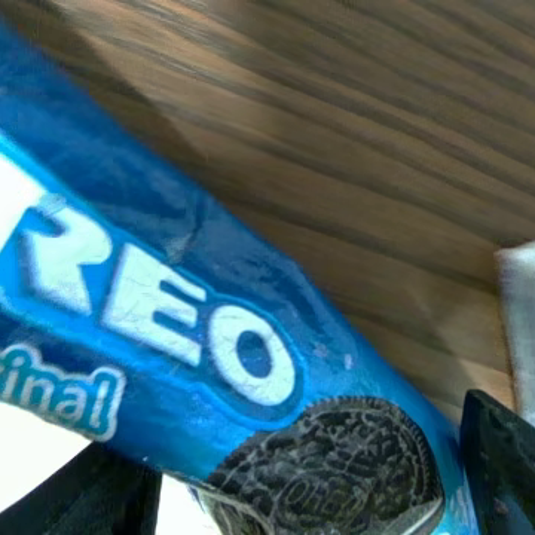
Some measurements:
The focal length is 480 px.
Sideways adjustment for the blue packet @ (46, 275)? Left by 3.2 cm
